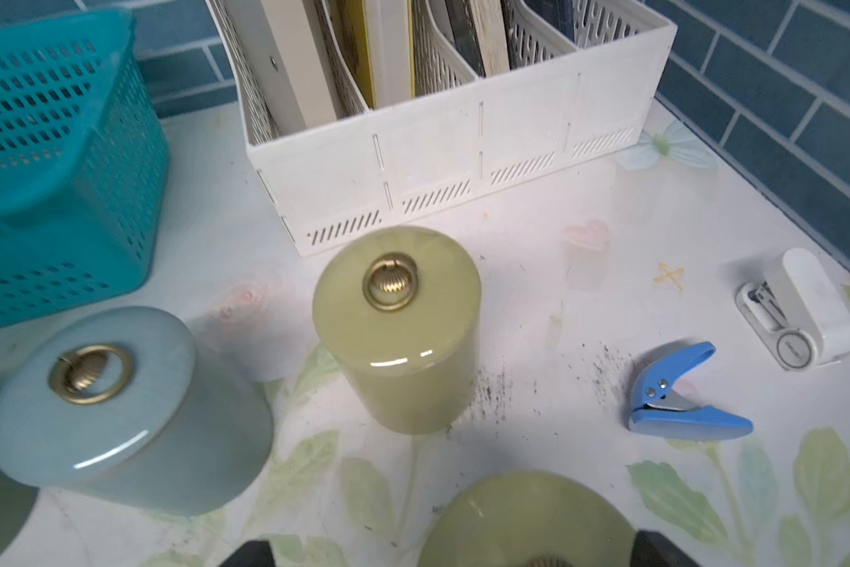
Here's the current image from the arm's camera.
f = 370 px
Operator: Under 8 cm from my fingertips to the blue hole punch at (690, 422)?
Robot: No
Operator: Side offset from my fingertips to the small white stapler at (803, 314)?
Robot: 21.6 cm right
Operator: If we only count the gripper's forward direction, how far is the small white stapler at (803, 314) from the fingertips?
Robot: 14.5 cm
